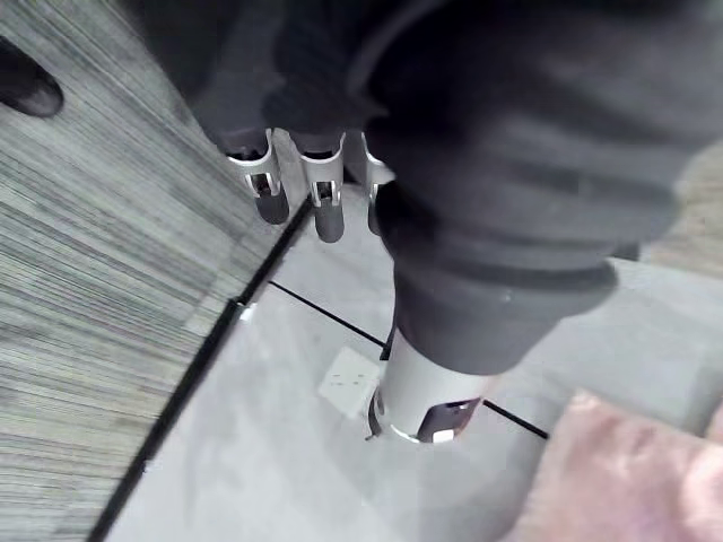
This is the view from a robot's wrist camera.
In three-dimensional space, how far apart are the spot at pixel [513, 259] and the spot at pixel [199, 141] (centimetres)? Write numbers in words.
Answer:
sixty-five centimetres
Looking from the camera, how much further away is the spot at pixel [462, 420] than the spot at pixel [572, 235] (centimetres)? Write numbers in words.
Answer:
nine centimetres
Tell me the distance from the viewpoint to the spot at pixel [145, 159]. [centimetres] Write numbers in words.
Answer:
fifty-four centimetres
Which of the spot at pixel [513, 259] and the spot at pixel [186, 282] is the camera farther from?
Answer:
the spot at pixel [186, 282]
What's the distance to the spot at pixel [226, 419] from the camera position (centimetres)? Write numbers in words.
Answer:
fifty-nine centimetres
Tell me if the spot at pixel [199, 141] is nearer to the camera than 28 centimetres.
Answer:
nope
